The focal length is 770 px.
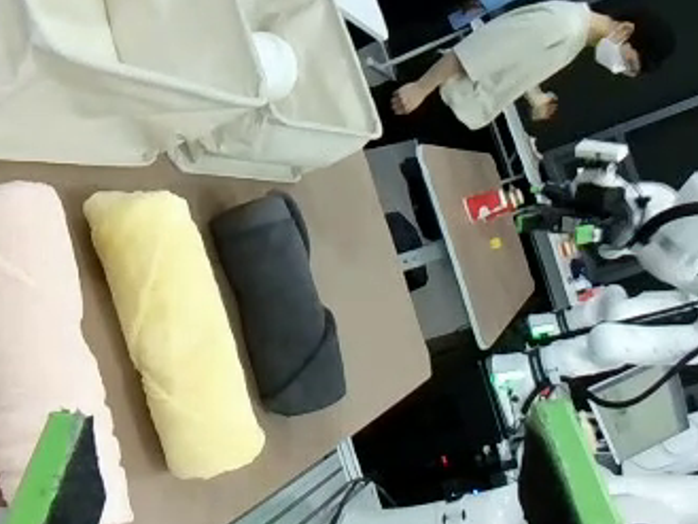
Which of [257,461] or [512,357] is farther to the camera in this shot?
[512,357]

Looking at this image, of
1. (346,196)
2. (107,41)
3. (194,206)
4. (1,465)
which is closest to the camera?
(1,465)

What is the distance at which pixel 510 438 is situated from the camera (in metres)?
2.05

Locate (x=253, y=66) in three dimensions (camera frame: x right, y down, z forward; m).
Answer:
(-0.079, -0.163, 0.626)

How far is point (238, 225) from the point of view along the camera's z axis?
0.71 m

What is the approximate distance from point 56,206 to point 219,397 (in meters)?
0.19

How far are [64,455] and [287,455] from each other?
639 millimetres

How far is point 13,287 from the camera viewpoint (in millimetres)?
406

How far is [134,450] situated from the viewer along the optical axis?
542mm

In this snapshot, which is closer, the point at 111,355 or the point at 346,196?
the point at 111,355

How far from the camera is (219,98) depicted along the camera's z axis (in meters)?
0.55

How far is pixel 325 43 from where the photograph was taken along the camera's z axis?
91.1 centimetres

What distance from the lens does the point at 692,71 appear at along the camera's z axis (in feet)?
12.94

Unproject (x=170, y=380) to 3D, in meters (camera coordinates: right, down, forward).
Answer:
(-0.127, 0.086, 0.540)

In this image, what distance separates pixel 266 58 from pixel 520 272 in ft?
6.58

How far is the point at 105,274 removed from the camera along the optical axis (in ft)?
1.88

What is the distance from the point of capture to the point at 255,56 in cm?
62.8

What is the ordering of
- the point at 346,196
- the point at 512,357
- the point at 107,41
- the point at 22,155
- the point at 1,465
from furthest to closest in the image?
1. the point at 512,357
2. the point at 346,196
3. the point at 107,41
4. the point at 22,155
5. the point at 1,465

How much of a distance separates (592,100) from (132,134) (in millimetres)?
4025

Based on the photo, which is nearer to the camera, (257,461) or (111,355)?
(111,355)

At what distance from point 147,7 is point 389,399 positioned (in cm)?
60.6

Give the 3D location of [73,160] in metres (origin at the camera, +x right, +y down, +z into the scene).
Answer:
(-0.215, -0.078, 0.571)

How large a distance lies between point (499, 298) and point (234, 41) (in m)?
1.76
